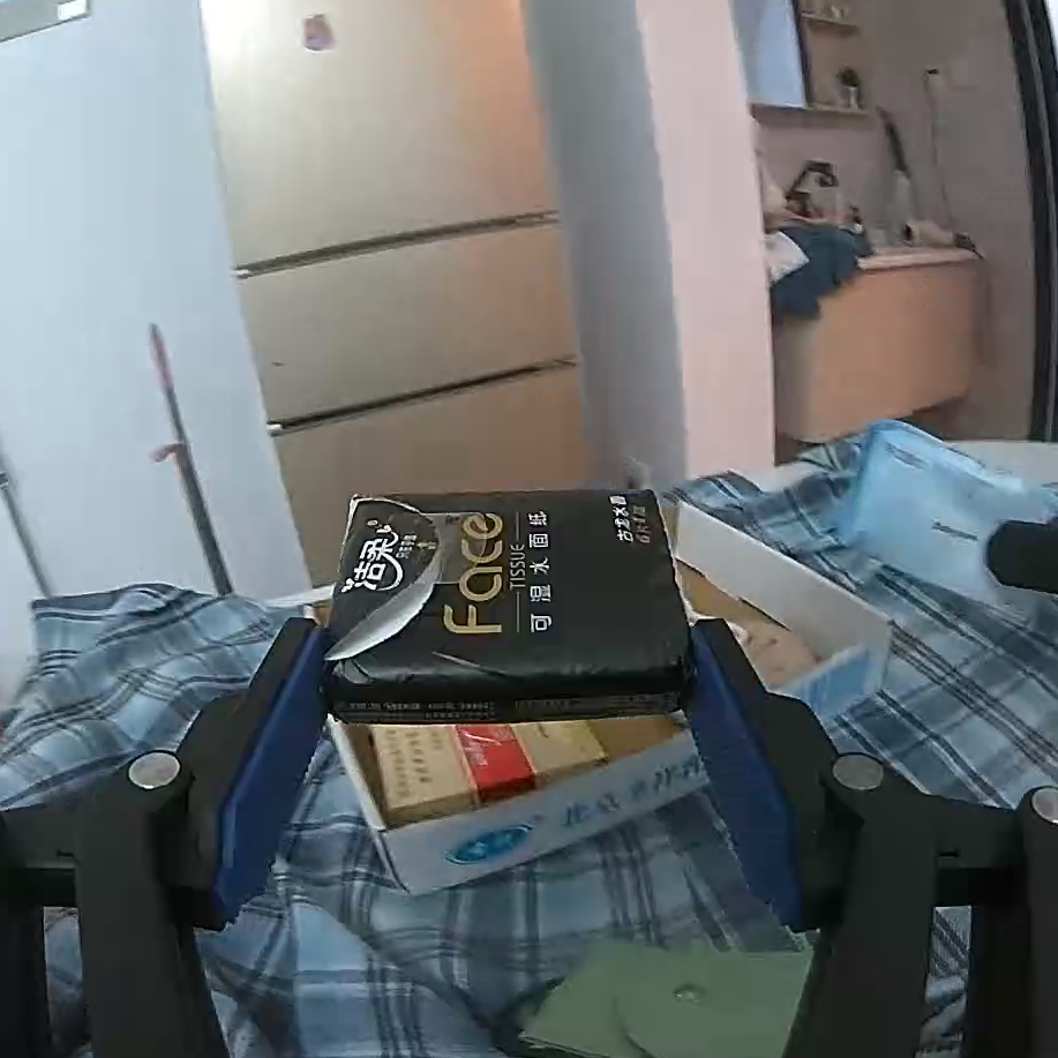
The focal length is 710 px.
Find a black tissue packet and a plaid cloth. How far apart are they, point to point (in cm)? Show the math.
Black tissue packet: at (496, 607), depth ≈ 11.9 cm
Plaid cloth: at (355, 992), depth ≈ 17.4 cm
Difference across the image ≈ 15.5 cm
Depth difference = 17.4 − 11.9 = 5.5 cm
Straight-line distance = √(difference across the image² + depth difference²) = √(15.5² + 5.5²) = 16.4 cm
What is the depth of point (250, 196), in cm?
97.8
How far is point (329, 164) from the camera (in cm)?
100.4
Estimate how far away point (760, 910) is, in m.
0.20
